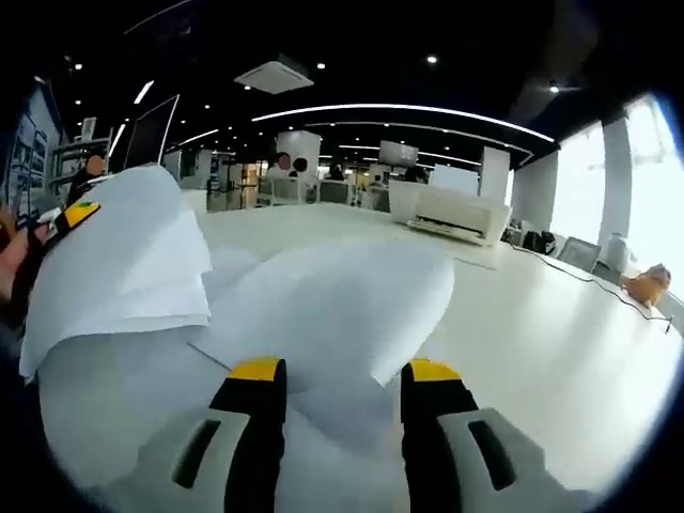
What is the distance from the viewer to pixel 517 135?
10.303ft

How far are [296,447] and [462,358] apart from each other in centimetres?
12.9

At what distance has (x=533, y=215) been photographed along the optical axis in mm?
3528

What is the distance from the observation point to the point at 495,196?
14.428 feet

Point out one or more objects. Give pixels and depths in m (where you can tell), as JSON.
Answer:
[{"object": "white desktop printer", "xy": [454, 218], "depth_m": 0.685}, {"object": "long white desk", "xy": [556, 343]}]

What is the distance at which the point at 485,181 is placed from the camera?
4392 mm

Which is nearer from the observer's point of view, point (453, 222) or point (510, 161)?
point (453, 222)

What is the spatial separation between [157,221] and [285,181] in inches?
113.85

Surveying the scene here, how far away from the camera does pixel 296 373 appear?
11.3 centimetres

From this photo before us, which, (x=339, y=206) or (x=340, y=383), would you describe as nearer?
(x=340, y=383)

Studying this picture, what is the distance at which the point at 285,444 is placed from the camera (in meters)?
0.07

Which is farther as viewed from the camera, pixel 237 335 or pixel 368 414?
pixel 237 335

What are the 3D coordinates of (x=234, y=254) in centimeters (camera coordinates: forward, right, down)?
(28.0, -14.6, -0.6)

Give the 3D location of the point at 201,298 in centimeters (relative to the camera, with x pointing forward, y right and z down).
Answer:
(13.4, -9.8, 2.7)

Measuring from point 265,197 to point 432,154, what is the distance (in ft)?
14.35

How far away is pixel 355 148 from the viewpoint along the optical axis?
5.04 metres

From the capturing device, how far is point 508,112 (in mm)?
2443

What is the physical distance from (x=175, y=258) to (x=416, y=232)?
0.62 metres
